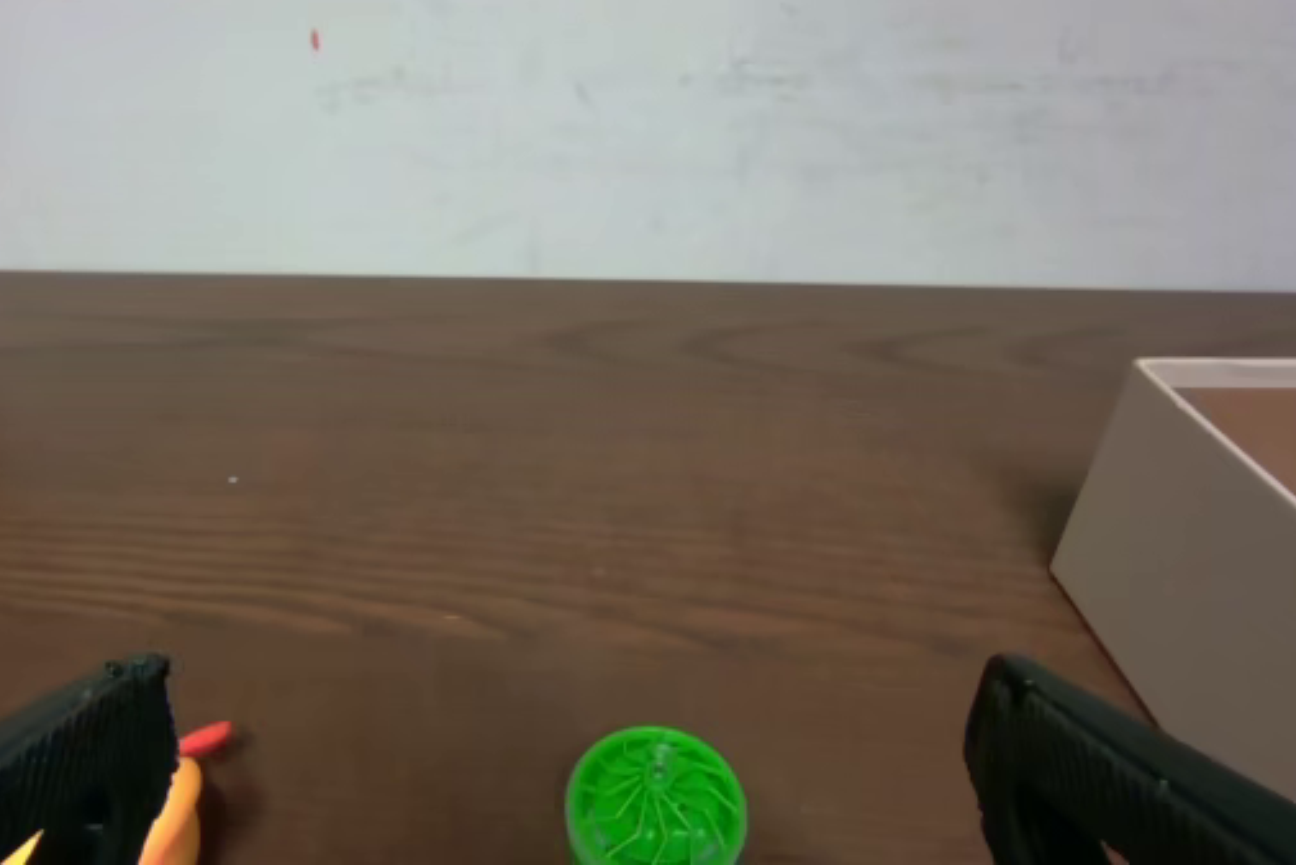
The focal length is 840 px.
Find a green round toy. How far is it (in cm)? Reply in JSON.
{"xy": [653, 791], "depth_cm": 23.5}
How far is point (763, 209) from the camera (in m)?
0.57
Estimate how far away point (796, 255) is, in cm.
58.6
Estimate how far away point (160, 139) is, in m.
0.57
